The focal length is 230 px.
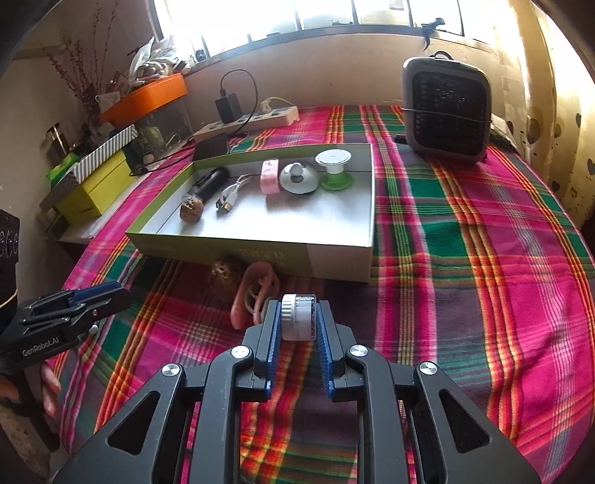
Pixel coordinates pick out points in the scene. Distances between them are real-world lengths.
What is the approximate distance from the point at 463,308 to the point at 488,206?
132 millimetres

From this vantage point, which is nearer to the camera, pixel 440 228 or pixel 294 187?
pixel 440 228

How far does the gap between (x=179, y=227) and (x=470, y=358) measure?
0.965 feet

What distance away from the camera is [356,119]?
0.385 m

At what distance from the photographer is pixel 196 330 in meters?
0.149

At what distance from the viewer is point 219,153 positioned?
1.167ft

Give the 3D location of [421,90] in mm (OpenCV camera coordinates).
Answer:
(145, -184, 186)

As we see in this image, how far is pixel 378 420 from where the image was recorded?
0.047 m

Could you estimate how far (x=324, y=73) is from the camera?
1.462 feet

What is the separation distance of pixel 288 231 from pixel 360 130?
0.262 metres

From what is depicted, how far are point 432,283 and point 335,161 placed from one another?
5.44 inches

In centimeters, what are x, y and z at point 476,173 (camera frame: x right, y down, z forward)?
(22.6, -9.5, 20.7)

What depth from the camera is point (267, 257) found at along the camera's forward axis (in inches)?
6.04

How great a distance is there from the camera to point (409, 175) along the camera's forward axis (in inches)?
8.78

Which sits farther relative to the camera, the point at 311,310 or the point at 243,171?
the point at 243,171

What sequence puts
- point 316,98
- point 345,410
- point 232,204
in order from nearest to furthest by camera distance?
point 345,410, point 232,204, point 316,98

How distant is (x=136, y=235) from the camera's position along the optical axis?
192 mm

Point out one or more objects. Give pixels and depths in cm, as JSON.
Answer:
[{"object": "grey heater", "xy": [446, 112], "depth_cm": 18.7}, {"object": "pink clip", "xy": [257, 294], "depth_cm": 14.6}, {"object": "shallow green-sided box", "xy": [260, 251], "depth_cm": 15.1}, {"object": "small white round jar", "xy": [298, 317], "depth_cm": 11.4}]
